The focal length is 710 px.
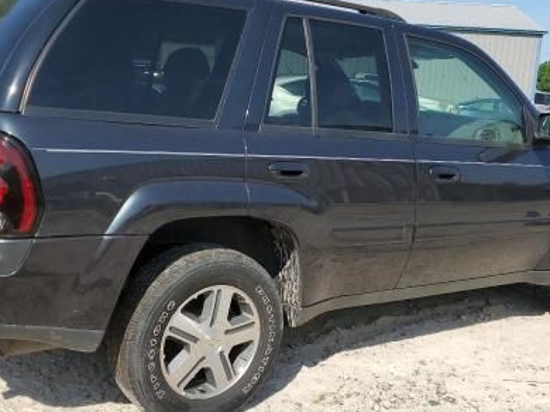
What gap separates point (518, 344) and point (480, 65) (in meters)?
1.76

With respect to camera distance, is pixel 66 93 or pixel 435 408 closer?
pixel 66 93

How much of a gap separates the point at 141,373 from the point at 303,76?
5.09ft

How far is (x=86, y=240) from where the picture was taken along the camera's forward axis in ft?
8.79

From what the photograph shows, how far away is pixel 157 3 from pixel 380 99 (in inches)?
50.9

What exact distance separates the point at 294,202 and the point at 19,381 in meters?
1.62

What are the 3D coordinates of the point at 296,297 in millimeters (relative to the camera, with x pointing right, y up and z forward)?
(103, -436, 3427)

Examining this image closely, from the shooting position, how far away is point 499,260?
439 cm

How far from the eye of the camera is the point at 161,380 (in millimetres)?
3000

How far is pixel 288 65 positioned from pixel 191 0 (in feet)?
1.78

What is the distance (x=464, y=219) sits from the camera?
4.01 metres

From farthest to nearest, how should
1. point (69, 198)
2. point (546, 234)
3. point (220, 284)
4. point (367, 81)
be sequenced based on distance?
point (546, 234)
point (367, 81)
point (220, 284)
point (69, 198)

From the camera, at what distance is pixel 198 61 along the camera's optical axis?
307 cm

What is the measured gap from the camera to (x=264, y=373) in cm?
334

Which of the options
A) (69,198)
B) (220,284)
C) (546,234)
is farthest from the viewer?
(546,234)

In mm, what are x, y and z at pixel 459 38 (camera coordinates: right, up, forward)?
(1075, 979, 4237)

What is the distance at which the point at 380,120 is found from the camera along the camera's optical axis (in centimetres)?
367

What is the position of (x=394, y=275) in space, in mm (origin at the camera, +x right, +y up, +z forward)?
(631, -371, 3822)

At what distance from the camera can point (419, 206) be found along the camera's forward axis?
12.3ft

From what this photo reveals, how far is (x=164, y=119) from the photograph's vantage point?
2.91 metres

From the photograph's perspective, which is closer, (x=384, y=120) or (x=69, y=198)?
(x=69, y=198)

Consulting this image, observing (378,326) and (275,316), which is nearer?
(275,316)

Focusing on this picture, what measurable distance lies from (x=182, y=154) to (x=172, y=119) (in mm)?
163
